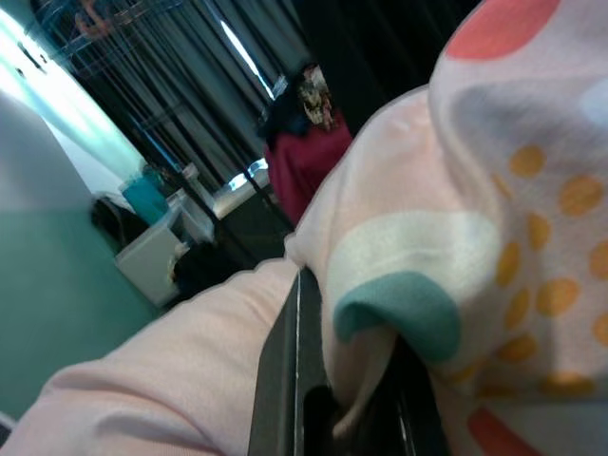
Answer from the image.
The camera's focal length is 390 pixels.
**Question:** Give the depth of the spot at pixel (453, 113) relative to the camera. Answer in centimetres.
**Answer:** I'd estimate 7.2cm.

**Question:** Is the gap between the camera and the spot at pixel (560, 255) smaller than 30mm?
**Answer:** no

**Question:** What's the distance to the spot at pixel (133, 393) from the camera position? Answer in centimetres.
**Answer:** The spot at pixel (133, 393) sits about 9.7cm away.

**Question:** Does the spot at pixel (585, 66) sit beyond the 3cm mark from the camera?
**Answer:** yes

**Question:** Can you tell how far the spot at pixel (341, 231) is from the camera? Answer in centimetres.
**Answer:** Around 6.7cm.

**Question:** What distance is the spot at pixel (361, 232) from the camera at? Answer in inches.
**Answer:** 2.5in from the camera.

